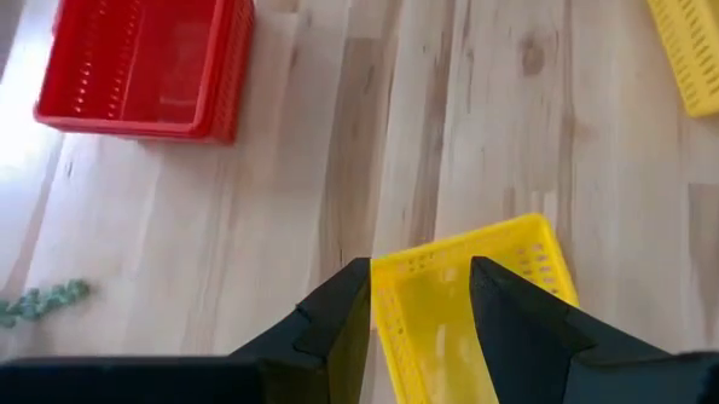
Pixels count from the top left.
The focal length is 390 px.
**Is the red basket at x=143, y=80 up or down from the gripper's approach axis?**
up

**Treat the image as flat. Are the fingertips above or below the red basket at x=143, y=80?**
below

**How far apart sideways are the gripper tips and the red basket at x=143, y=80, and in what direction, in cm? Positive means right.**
-21.0

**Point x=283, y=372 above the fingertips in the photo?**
no

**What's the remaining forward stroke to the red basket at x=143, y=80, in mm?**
232

